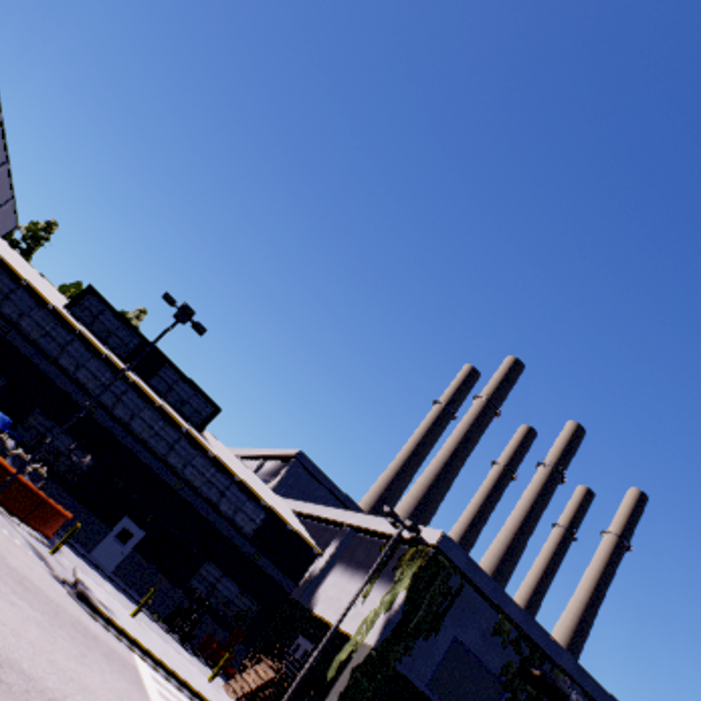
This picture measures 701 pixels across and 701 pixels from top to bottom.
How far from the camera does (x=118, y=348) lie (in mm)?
39039

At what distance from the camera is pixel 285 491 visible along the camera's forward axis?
60.3 metres

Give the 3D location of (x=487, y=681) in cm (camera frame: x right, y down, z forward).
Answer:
(664, 1557, 3240)

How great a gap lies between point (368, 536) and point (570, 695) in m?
12.9

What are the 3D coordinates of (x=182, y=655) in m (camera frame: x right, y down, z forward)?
(-7.15, 12.90, 29.67)

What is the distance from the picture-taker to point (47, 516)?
27.0m

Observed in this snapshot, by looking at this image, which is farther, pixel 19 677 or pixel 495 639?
pixel 495 639

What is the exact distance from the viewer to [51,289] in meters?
42.4

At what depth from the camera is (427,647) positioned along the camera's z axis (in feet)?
102

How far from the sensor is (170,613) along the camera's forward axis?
34.9 meters

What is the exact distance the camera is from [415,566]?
31505mm

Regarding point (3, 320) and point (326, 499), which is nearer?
point (3, 320)

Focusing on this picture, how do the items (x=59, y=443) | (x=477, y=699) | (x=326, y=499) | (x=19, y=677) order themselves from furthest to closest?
(x=326, y=499)
(x=59, y=443)
(x=477, y=699)
(x=19, y=677)

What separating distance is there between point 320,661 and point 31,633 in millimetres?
30588

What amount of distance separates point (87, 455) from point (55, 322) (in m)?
7.42

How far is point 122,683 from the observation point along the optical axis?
16492 mm

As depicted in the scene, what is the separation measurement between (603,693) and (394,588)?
11754 millimetres

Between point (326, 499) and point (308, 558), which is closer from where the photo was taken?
point (308, 558)

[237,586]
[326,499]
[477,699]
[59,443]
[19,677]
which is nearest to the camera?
[19,677]

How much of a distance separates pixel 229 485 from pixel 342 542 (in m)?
7.87

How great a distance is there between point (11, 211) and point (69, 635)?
51591mm

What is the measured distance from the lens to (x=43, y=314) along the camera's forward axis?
115 ft

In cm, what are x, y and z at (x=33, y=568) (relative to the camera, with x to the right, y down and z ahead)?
(-955, 644, 2076)
